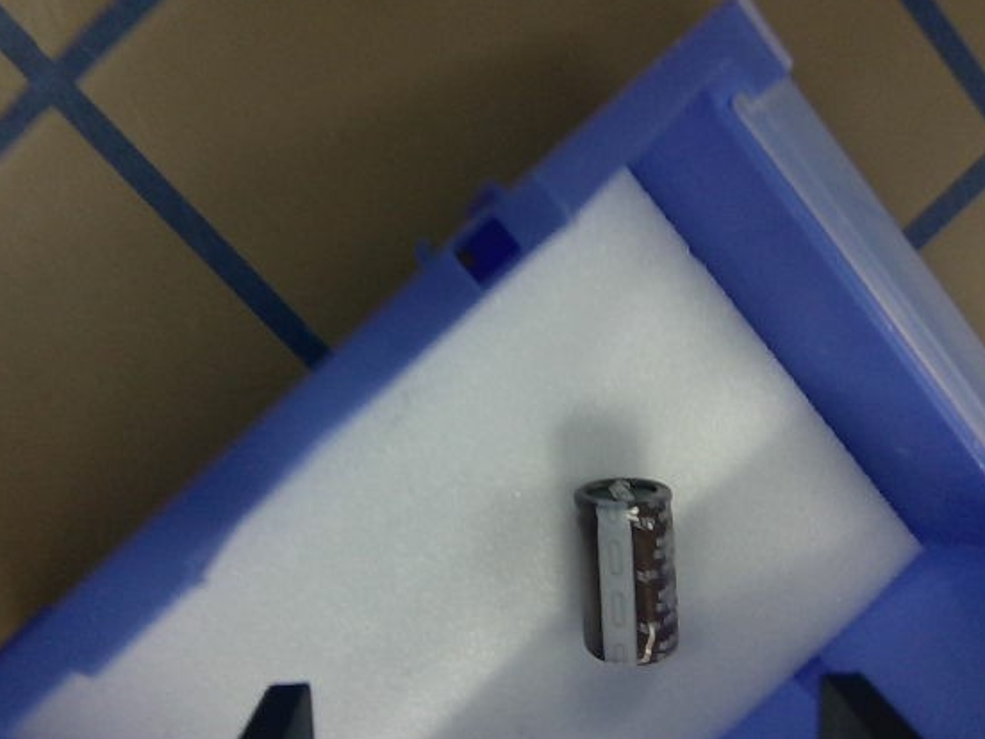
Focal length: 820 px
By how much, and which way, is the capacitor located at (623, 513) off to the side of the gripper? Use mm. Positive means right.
29

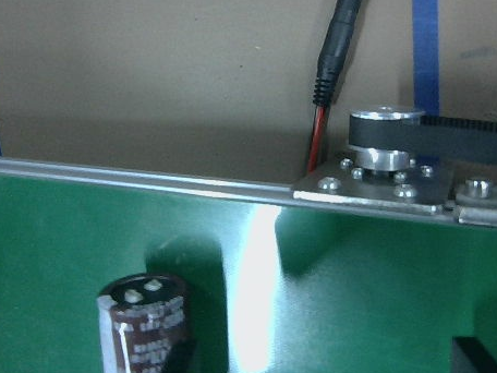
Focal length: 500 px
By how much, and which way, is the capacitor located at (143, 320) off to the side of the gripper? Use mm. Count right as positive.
-59

